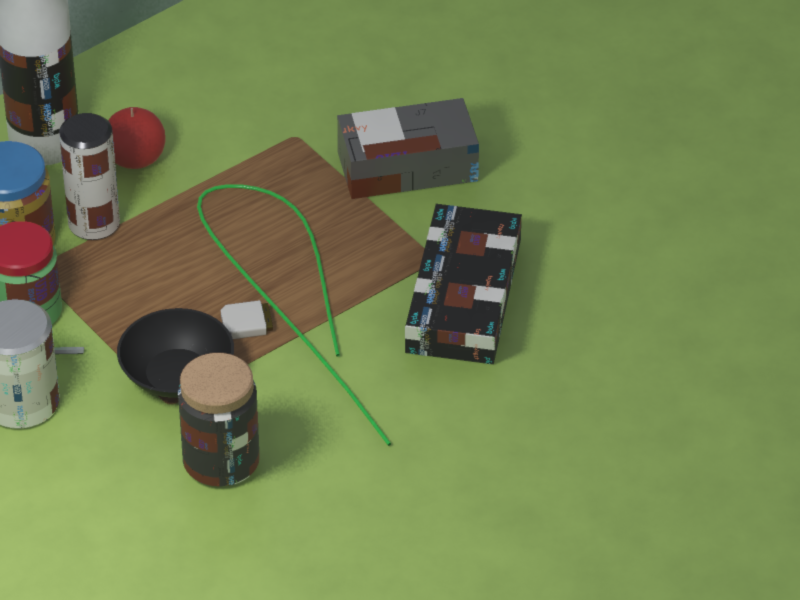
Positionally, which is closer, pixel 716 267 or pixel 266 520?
pixel 266 520

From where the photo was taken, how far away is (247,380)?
2.896 metres

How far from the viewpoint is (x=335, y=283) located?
124.04 inches

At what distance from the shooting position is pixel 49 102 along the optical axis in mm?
3218

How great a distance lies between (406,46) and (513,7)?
0.137m

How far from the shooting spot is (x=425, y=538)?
2.913 m

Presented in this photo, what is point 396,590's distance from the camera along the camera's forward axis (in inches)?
112.93

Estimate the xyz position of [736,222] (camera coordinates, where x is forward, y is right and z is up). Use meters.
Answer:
(3.218, 0.348, 0.080)

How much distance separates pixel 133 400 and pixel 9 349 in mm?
159

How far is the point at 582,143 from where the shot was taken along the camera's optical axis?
330.3 centimetres

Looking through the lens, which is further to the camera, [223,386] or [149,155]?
[149,155]

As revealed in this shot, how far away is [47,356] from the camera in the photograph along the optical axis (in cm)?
296.3

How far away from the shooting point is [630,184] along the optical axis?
3.258 m

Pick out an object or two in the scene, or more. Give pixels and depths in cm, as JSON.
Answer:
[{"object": "box", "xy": [463, 284], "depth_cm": 309.7}]

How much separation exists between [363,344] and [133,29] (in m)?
0.548

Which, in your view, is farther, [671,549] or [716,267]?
[716,267]

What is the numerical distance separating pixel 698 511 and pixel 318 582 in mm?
367

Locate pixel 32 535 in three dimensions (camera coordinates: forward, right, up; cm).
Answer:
(291.4, -34.4, -22.0)
